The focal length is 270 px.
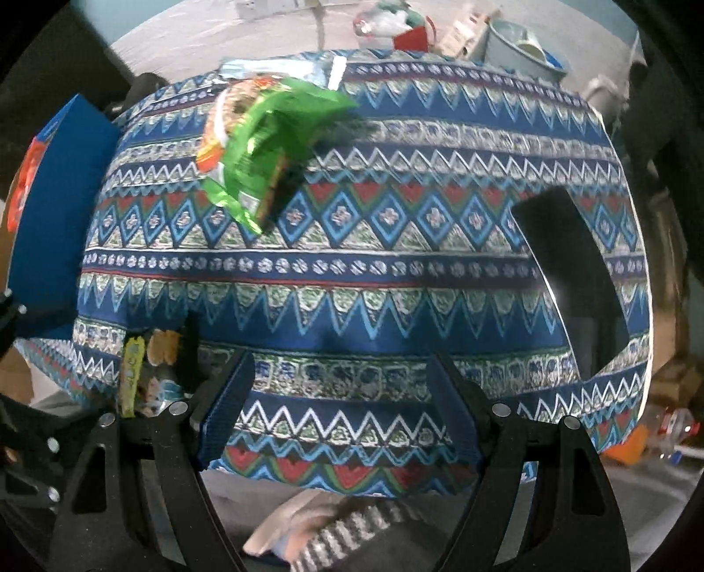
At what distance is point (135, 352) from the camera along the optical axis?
0.151m

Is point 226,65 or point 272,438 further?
point 226,65

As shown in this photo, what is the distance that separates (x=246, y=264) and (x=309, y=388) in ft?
0.343

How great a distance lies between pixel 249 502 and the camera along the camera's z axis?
0.262 m

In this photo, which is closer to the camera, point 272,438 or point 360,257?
point 272,438

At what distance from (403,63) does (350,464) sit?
34.3cm

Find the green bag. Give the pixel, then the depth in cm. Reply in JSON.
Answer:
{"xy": [263, 144], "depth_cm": 16.6}

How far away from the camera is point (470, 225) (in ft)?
0.625

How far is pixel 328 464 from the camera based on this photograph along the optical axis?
5.51 inches

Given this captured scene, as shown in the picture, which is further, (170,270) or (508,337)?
(170,270)

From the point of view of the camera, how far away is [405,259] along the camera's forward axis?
19.1 centimetres

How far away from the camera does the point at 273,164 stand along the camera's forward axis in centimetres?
17.9

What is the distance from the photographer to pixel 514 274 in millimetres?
177

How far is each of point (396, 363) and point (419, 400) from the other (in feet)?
0.095

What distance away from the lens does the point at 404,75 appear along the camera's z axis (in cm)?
20.4

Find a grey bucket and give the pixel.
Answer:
(520, 44)

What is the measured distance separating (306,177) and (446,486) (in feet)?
0.830

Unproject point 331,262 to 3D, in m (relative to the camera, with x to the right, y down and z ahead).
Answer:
(-0.007, -0.016, 0.196)

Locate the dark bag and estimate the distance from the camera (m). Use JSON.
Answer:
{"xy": [148, 361], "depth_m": 0.145}

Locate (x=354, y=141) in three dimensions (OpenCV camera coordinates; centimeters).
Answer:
(1.1, -12.4, 21.3)
